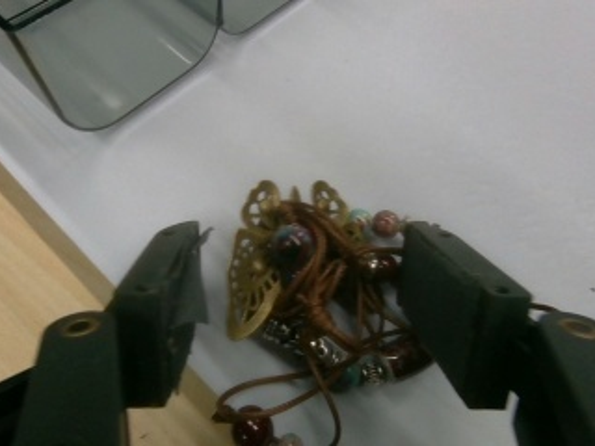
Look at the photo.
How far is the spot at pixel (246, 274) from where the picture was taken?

I'd estimate 9.3 cm.

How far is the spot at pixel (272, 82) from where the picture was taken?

I'd estimate 14.2 cm.

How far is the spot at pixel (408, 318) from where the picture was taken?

I'd estimate 9.3 cm.

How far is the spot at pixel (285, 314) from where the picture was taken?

I'd estimate 9.5 cm.

